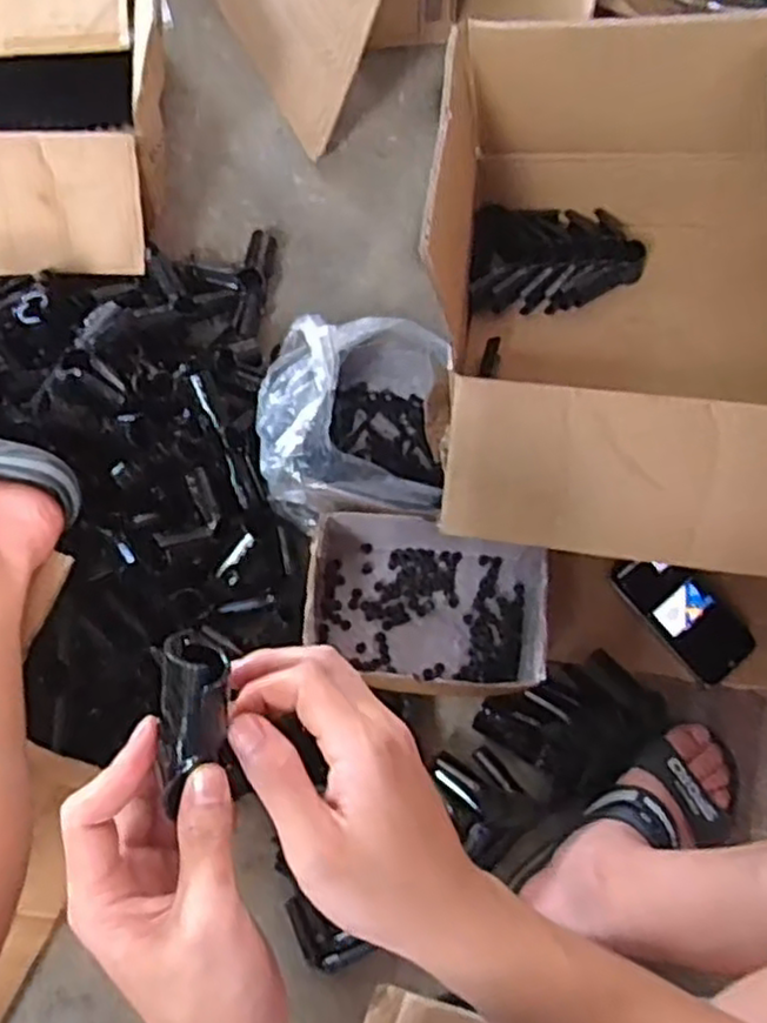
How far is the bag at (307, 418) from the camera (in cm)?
79.3
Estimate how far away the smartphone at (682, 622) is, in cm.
79.4
